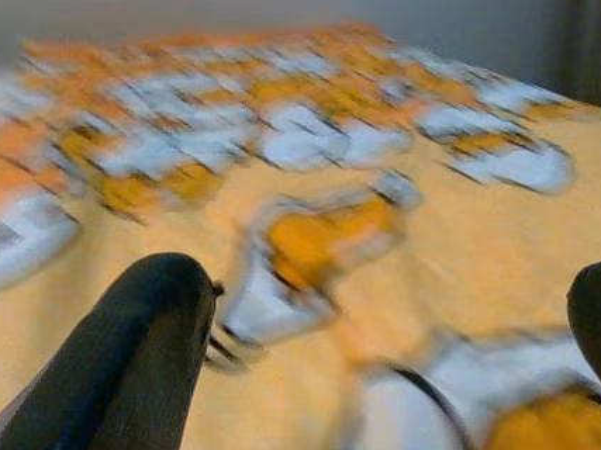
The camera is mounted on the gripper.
Which one is farther, camera-wise: the point at <123, 162> or the point at <176, 206>? The point at <123, 162>
What's the distance between the point at <406, 58> and the point at <163, 193>? 67.4 cm
What depth does the camera see the point at <406, 58> at? 108.8 cm
Now determine: the point at <163, 193> or the point at <116, 377>, which is farther from the camera? The point at <163, 193>
Estimate depth: the point at <13, 131>. 83.7 cm
